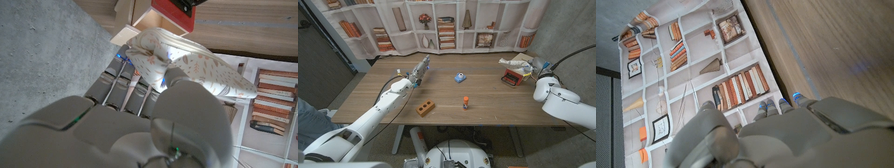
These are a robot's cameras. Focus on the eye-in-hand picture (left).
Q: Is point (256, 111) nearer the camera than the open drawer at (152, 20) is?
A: No
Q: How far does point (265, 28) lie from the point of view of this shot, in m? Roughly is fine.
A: 0.31 m
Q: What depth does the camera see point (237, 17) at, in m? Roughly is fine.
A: 0.30 m
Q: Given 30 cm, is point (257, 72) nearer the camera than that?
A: No
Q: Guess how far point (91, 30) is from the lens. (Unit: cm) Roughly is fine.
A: 47 cm
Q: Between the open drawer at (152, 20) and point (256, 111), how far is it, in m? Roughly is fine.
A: 0.59 m
